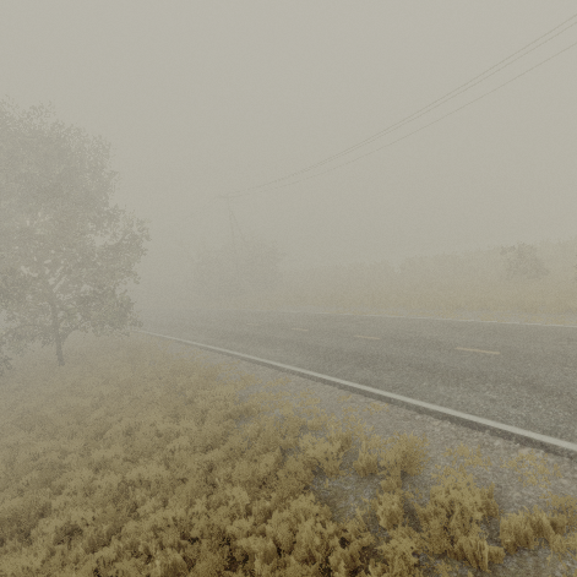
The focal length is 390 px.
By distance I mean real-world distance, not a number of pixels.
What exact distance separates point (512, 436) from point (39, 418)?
14607 millimetres

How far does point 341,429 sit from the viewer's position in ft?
29.5

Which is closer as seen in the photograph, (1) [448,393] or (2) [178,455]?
(2) [178,455]

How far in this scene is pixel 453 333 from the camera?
1444 cm

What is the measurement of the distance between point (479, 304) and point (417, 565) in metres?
15.6

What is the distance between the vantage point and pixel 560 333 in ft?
40.2

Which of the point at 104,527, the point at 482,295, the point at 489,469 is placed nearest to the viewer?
the point at 489,469

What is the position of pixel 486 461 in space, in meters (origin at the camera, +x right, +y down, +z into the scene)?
(3.72, 3.22, 7.24)

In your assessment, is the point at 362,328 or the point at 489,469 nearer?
the point at 489,469

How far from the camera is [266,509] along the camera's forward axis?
7254mm

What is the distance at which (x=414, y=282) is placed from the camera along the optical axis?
2943cm

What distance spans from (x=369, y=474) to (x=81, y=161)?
21773mm

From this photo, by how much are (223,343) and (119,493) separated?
12511mm

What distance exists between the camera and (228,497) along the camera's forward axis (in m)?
7.93

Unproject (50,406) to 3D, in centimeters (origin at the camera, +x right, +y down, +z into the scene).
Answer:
(-927, 460, 1615)

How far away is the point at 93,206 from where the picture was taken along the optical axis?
21.0 meters

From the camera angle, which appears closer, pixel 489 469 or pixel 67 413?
pixel 489 469

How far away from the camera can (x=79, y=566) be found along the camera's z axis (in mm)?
6760

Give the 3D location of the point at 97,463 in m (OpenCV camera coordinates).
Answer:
(-4.77, 4.40, 10.36)

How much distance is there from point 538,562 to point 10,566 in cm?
794

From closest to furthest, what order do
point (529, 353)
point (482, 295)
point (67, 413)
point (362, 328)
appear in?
1. point (529, 353)
2. point (67, 413)
3. point (362, 328)
4. point (482, 295)

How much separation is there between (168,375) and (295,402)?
7969 millimetres

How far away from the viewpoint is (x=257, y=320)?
1024 inches
